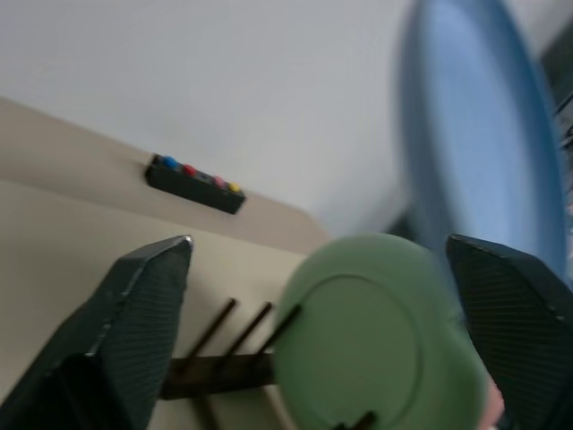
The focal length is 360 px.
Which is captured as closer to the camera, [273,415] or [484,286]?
[484,286]

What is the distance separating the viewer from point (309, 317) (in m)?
0.306

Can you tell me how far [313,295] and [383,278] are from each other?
0.067 meters

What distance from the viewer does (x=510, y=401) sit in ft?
0.239

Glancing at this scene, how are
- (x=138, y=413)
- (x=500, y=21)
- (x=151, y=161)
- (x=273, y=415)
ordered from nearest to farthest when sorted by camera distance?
1. (x=138, y=413)
2. (x=500, y=21)
3. (x=273, y=415)
4. (x=151, y=161)

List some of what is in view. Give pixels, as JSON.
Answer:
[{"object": "green plate", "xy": [372, 350]}]

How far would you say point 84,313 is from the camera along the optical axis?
6.1cm

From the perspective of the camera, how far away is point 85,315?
0.061 meters

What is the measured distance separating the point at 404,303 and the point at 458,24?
0.183 m

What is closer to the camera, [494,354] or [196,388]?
[494,354]

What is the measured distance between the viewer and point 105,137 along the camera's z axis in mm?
575

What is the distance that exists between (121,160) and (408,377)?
49.5cm

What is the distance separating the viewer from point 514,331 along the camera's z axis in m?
0.072

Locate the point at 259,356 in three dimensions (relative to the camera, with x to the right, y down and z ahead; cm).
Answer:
(-2.5, 13.0, 33.0)

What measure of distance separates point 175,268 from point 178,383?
0.215 m

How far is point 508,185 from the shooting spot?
242 millimetres

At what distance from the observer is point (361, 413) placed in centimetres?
25.8

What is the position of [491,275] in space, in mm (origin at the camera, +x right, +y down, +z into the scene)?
(47, 13, 81)
